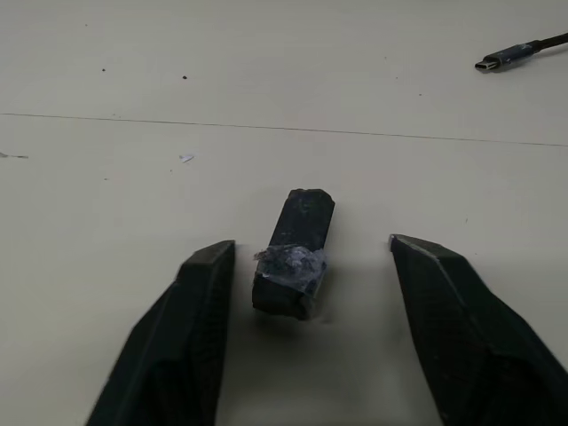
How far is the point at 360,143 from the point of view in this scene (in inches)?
5.83

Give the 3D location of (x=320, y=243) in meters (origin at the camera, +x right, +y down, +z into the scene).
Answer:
(0.012, 0.009, 0.099)

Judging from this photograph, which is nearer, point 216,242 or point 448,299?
point 448,299

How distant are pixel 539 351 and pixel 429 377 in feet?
0.073

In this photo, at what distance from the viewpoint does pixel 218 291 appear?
8.0 centimetres

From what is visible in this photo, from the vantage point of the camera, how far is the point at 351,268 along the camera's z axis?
10.8cm

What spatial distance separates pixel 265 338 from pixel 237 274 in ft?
0.069

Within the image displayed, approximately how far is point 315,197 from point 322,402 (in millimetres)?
56

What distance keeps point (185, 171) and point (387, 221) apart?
76 millimetres

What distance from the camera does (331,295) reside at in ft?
0.336

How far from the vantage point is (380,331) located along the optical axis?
0.314 ft

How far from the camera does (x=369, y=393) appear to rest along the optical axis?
8.5cm

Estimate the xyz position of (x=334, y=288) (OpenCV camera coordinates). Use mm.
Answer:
(16, 23, 104)

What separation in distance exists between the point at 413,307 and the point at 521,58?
17.9cm

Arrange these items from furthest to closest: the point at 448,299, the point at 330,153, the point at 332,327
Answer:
the point at 330,153 → the point at 332,327 → the point at 448,299

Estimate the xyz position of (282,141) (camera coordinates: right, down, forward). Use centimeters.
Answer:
(0.1, -3.0, 14.6)

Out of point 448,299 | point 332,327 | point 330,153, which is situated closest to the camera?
point 448,299

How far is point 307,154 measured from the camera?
0.142 m

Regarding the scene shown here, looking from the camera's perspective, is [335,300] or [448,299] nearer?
[448,299]

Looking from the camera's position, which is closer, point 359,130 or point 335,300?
point 335,300

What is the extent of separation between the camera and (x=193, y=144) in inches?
5.62

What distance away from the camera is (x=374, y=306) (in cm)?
10.1

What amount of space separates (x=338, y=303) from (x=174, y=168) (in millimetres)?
79
